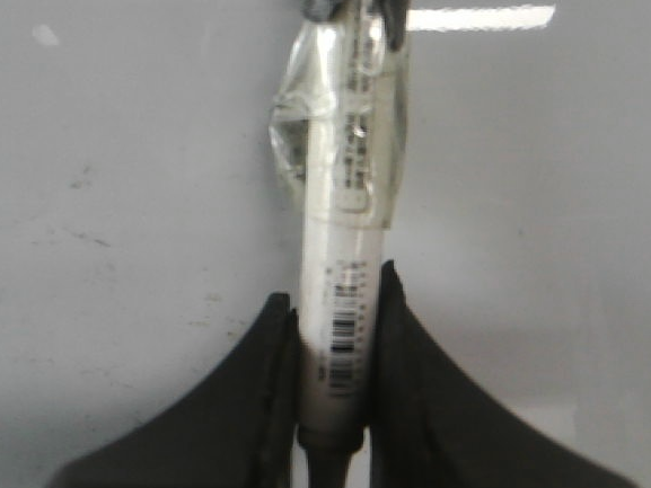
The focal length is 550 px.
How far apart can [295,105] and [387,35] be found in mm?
21

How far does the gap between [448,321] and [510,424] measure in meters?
0.067

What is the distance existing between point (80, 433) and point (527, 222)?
0.412ft

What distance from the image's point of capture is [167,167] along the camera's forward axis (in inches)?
4.99

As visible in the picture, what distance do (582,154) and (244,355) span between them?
0.090m

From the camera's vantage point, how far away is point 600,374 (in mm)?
147

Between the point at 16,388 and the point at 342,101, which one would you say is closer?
the point at 342,101

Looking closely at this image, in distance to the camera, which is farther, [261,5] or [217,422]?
[261,5]

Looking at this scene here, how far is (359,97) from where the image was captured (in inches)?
3.85

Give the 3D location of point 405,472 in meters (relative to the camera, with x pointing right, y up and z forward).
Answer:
(0.011, -0.031, 0.078)

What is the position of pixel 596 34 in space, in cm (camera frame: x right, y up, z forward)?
(6.0, 4.6, 11.9)

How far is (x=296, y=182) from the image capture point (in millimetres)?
110

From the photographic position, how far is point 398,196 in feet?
0.429

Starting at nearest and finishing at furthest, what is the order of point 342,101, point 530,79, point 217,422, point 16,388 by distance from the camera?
1. point 217,422
2. point 342,101
3. point 530,79
4. point 16,388

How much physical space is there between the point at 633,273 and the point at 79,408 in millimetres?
144

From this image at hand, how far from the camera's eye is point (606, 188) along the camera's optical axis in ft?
0.429

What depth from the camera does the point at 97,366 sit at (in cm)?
14.3

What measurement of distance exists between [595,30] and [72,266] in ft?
0.430

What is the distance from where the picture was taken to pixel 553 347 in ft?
0.474

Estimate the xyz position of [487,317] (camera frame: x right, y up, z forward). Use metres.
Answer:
(0.041, -0.019, 0.141)

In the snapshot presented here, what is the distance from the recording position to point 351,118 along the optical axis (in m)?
0.098

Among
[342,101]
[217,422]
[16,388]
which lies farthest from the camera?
[16,388]

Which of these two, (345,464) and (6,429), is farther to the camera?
(6,429)
